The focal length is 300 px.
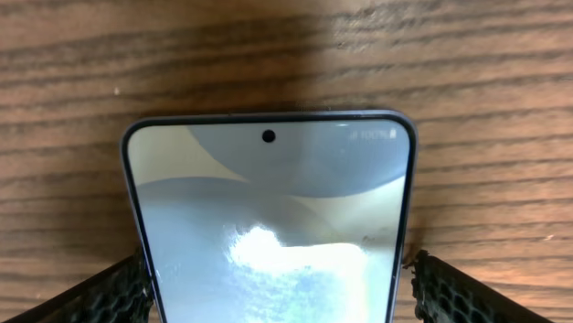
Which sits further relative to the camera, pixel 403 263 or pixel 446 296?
pixel 403 263

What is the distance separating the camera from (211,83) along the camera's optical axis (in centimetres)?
7.7

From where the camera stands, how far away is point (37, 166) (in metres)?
0.084

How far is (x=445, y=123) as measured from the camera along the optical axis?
8.3 cm

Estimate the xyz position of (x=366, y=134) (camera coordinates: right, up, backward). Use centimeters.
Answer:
(2.1, 0.7, -7.7)

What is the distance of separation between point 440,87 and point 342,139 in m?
0.030

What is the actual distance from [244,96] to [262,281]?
5.6 cm

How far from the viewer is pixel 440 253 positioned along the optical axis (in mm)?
99

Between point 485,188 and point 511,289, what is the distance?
0.150 feet

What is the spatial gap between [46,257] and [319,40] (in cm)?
10.7

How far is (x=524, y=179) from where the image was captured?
0.090m

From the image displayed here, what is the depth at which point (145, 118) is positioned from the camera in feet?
0.260

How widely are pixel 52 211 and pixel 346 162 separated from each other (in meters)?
0.089

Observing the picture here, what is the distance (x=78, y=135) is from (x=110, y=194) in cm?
1.9

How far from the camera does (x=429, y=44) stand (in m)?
0.075

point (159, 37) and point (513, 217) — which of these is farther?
point (513, 217)

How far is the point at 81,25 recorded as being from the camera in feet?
0.234

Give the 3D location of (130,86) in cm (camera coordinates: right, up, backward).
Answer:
(-4.0, 1.9, -7.7)

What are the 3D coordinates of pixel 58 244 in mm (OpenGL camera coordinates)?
(-72, -26, -93)

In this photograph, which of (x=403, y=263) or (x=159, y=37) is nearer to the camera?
(x=159, y=37)

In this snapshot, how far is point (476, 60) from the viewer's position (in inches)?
3.03
